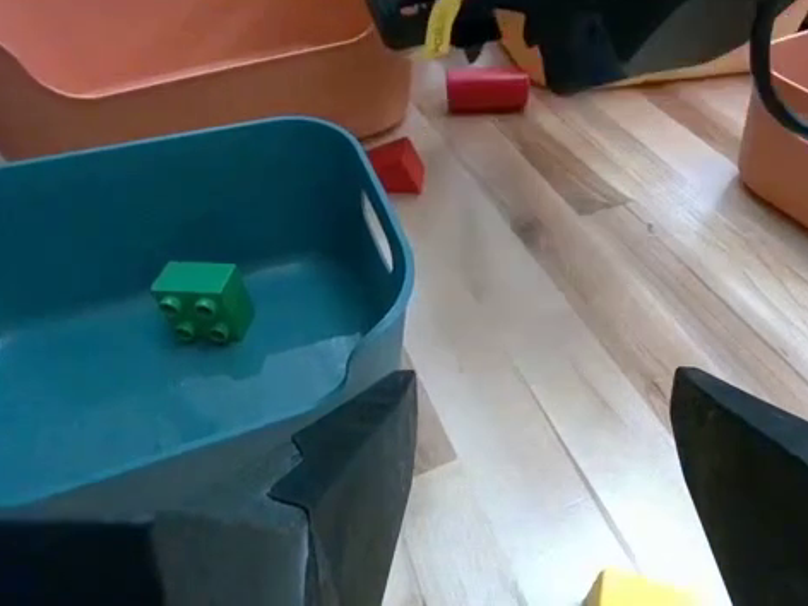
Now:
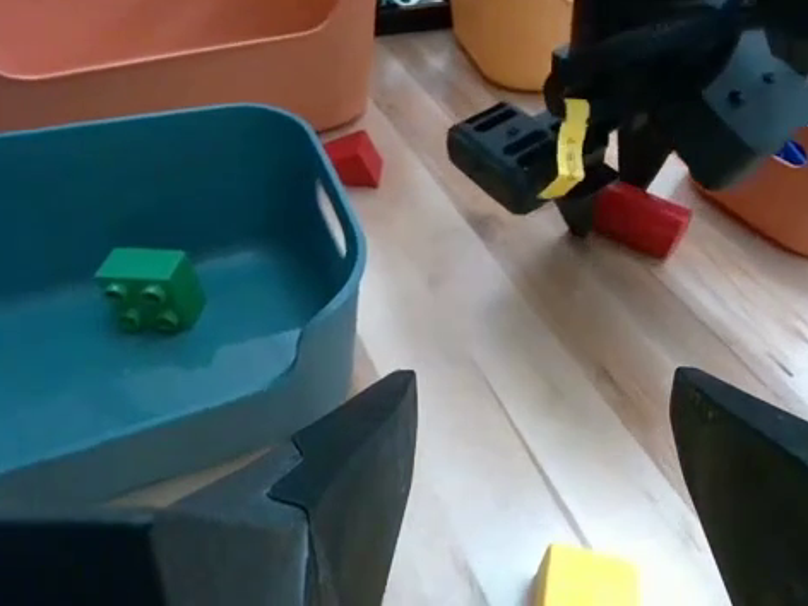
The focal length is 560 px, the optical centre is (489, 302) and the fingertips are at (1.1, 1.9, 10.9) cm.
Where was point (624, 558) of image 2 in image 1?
[679, 586]
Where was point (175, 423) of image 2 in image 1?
[230, 441]
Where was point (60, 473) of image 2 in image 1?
[122, 489]
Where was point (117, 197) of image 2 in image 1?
[170, 212]
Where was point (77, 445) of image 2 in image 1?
[138, 461]
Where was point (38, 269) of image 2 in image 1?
[97, 282]
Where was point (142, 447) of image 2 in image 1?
[199, 464]
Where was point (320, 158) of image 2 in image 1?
[366, 170]
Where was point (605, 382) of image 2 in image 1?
[654, 395]
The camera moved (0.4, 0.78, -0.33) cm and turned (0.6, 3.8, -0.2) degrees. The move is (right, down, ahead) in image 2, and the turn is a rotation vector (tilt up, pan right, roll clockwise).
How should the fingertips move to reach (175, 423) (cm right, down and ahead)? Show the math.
Match in image 1: (230, 441)
Lens distortion: small
Without the rotation = (230, 441) rotated by (-0.6, -3.8, 0.2) degrees = (182, 451)
Shift in y = 451 - 423 = 28 px
Pixels from centre = 451 - 302 = 149 px
Depth = (focal length * move down - pixels from centre * move ahead) / shift = (560 * 0.78 - 149 * (-0.33)) / 28 = (436.8 - (-49.17)) / 28 = 485.97 / 28 = 17.4 cm
Right of the camera = (x - centre x) * depth / focal length = (175 - 489) * 17.4 / 560 = -9.8 cm
Down from the camera = (y - centre y) * depth / focal length = (423 - 302) * 17.4 / 560 = 3.8 cm
Offset = (right, down, depth) - fingertips = (-9.8, 3.8, 17.4) - (1.1, 1.9, 10.9) = (-10.9, 1.9, 6.5) cm
Between the fingers? no
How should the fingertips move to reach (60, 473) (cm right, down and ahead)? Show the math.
Match in image 1: (122, 489)
Lens distortion: small
Without the rotation = (122, 489) rotated by (-0.6, -3.8, 0.2) degrees = (64, 503)
Shift in y = 503 - 473 = 30 px
Pixels from centre = 503 - 302 = 201 px
Depth = (focal length * move down - pixels from centre * move ahead) / shift = (560 * 0.78 - 201 * (-0.33)) / 30 = (436.8 - (-66.33)) / 30 = 503.13 / 30 = 16.8 cm
Right of the camera ≈ -13.1 cm
Down from the camera ≈ 5.2 cm
Offset = (right, down, depth) - fingertips = (-13.1, 5.2, 16.8) - (1.1, 1.9, 10.9) = (-14.2, 3.3, 5.9) cm
Between the fingers? no
